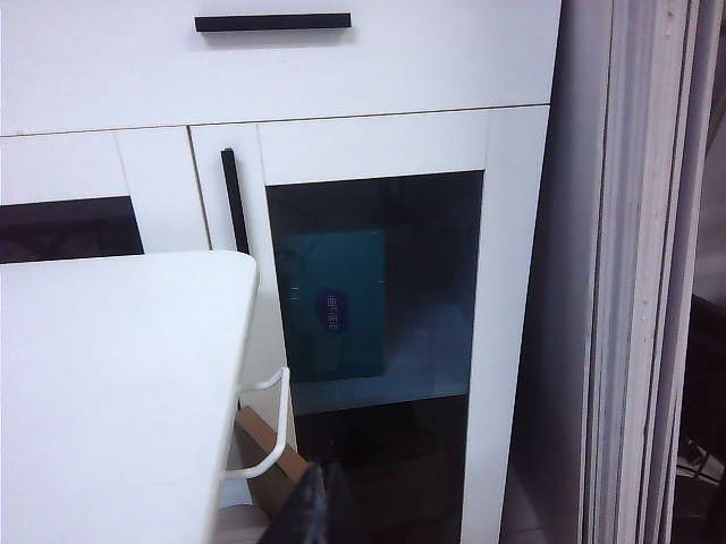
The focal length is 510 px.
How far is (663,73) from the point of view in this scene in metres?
0.47

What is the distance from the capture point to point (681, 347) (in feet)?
1.93

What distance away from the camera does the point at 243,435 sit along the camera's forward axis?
589 millimetres

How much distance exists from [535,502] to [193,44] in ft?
2.74

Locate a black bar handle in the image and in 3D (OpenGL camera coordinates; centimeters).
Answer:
(272, 22), at (-9.3, 23.9, -49.8)

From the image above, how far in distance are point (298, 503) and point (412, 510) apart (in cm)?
89.6

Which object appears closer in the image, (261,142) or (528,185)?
(261,142)

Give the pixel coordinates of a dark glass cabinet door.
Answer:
(376, 295)

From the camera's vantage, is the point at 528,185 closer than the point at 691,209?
No

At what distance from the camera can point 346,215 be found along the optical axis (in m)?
0.63

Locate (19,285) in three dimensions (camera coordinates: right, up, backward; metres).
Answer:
(-0.319, -0.013, -0.472)

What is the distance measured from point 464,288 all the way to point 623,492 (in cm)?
32.7

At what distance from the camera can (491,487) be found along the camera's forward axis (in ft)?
2.80

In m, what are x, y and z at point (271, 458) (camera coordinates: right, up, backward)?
(-0.058, -0.111, -0.306)

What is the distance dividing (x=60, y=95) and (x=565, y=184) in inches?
21.68

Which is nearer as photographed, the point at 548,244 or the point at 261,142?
the point at 261,142

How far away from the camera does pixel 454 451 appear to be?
0.84 metres

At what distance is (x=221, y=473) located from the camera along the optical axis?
0.912 feet

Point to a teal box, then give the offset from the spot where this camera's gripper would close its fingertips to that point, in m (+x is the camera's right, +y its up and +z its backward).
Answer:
(330,307), offset (-0.045, -0.014, -0.611)

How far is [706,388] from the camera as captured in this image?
106.9 cm
